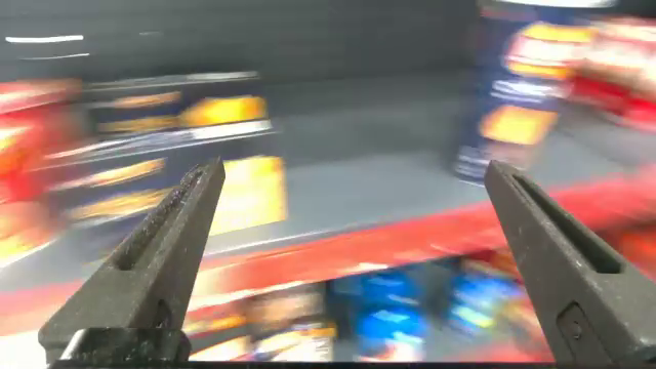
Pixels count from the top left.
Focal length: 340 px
Depth of pixel (305, 331) from the viewer, in cm? Format: JSON
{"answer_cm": 51.4}
Depth of pixel (535, 216) from the viewer, in cm? Format: JSON
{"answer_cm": 9.1}
Depth of pixel (551, 177) from the viewer, in cm? Format: JSON
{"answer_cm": 41.1}
Depth of pixel (377, 172) from the viewer, in cm? Format: JSON
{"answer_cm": 40.8}
Depth of pixel (227, 330) from the viewer, in cm? Format: JSON
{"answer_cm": 52.4}
